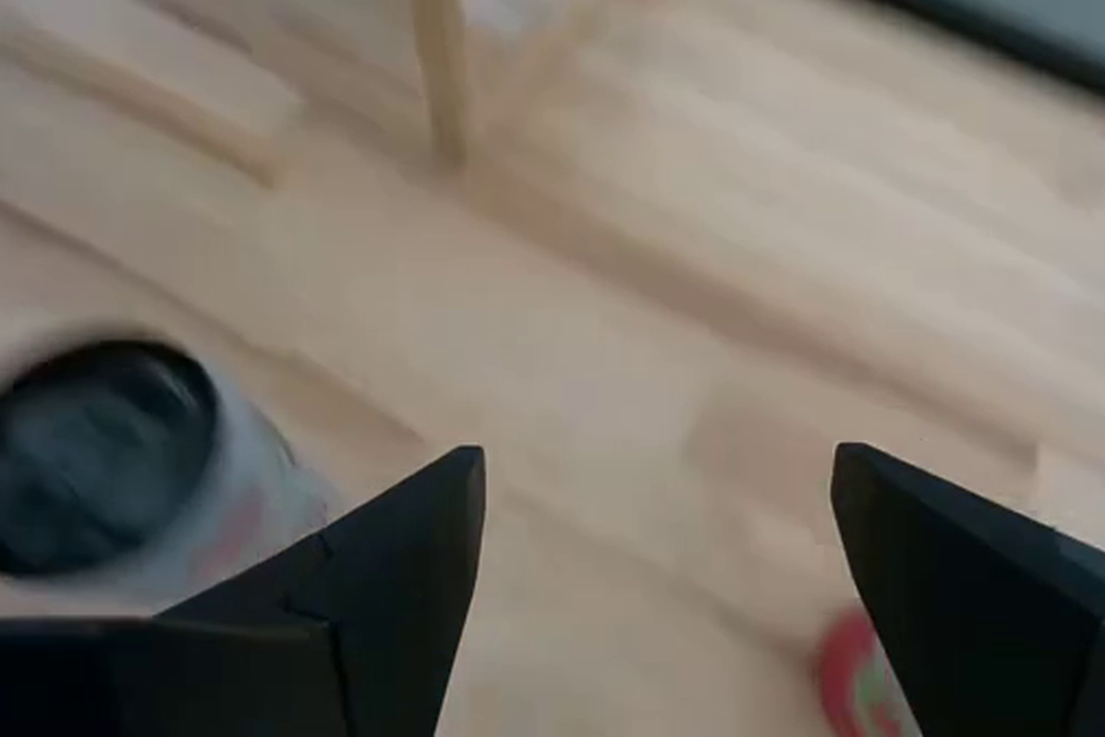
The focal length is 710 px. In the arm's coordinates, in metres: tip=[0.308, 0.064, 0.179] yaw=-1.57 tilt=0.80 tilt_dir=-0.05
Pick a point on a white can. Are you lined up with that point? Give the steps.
White can: at (129, 485)
Going straight down, the gripper lands at: (598, 599)
Error right in the picture ~ -0.105 m
Error up in the picture ~ 0.005 m
Picture right, in the arm's axes = (cos(yaw), sin(yaw)) = (cos(-1.57), sin(-1.57)) = (0.001, -1.000)
Picture up, in the arm's axes = (-sin(yaw), cos(yaw)) = (1.000, 0.001)
Move = error right * picture right + error up * picture up = -0.105 * (0.001, -1.000) + 0.005 * (1.000, 0.001) = (0.005, 0.105) m
New position = tip + move = (0.308, 0.064) + (0.005, 0.105) = (0.313, 0.169) m
Length of the move = sqrt(0.005**2 + 0.105**2) = 0.105 m
Lined up (within 0.02 m)? 0.105 >= 0.02, so no
